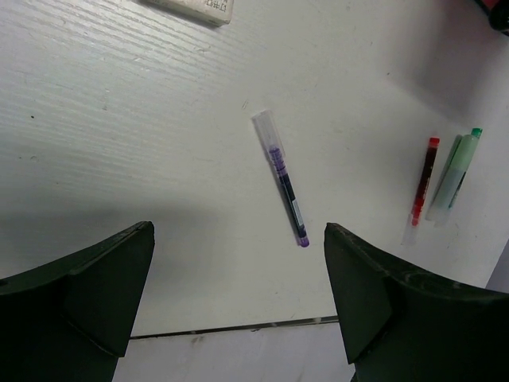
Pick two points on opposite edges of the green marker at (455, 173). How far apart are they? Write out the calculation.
Actual size ≈ 13.3 cm
Edges: (435, 220), (475, 128)
Apparent size = √((475 − 435)² + (220 − 128)²) = 100 px
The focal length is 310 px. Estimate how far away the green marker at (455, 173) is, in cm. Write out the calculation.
Distance = focal length × actual size ÷ apparent size = 310 × 13.3 ÷ 100 = 41.2 cm
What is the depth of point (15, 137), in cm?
17.3
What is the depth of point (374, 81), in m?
0.295
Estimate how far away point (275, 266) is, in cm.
30.7
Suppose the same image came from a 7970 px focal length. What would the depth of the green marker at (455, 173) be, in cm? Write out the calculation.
Distance = focal length × actual size ÷ apparent size = 7970 × 13.3 ÷ 100 = 1060.0 cm
